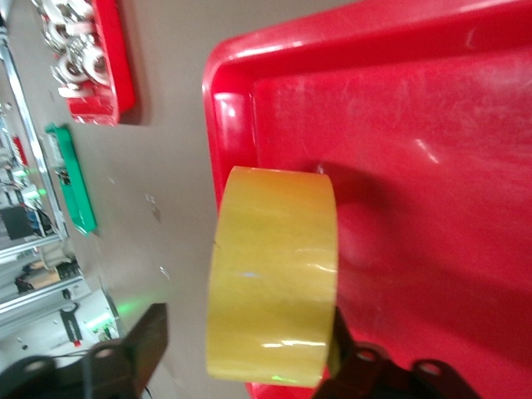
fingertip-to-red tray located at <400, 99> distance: 0.13 m
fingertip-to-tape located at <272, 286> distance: 0.05 m
